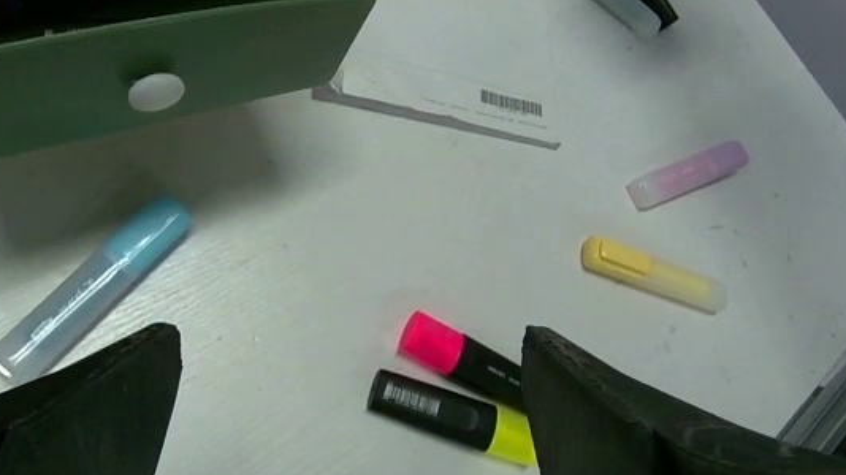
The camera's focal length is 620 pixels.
- How far in front of the tool tip does the blue cap sit along the gripper's pointing direction, ignoring sideways offset?
- 13.5 cm
- Looking at the fingertips, which is closer: the purple highlighter or the pale blue pen at (62, 319)?
- the pale blue pen
- How far left or right should I steer the arm to line up with the blue cap?
- left: 10.7 cm
